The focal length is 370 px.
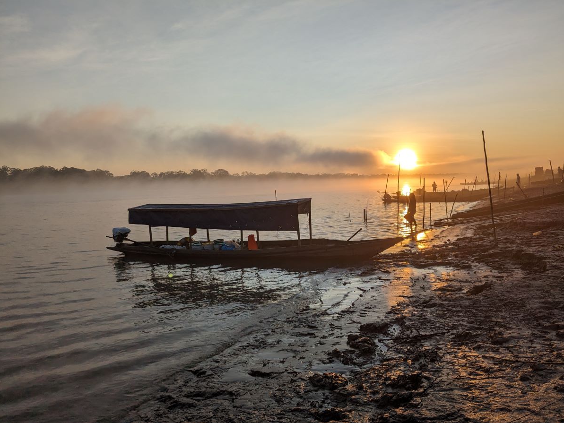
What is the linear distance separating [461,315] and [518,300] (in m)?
1.67

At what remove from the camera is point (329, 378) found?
6.16m

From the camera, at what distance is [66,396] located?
6.99 m

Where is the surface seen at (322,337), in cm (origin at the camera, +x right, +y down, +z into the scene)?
(93, 288, 852)

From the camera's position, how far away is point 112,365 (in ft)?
27.1

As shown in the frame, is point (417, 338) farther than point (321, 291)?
No

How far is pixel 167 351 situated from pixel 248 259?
11.4 meters

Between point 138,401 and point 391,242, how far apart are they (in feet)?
46.7

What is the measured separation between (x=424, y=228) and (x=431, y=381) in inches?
1108

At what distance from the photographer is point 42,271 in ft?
68.4

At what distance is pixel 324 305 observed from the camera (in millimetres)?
11749

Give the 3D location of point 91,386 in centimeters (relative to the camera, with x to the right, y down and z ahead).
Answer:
(-373, 344, 735)

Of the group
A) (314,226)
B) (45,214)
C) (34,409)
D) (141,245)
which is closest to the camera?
(34,409)

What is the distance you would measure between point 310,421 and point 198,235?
113 ft

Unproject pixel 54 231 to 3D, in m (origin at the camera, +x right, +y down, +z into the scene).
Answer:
(-26.65, 2.35, 43.83)

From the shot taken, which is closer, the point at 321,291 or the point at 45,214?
the point at 321,291

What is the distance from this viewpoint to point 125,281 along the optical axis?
58.8ft

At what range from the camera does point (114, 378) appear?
7.63m

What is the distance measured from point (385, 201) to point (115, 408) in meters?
72.2

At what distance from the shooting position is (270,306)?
41.4 ft

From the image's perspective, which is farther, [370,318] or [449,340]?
[370,318]

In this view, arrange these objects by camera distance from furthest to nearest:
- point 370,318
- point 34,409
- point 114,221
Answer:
point 114,221, point 370,318, point 34,409

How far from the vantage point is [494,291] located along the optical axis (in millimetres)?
10230
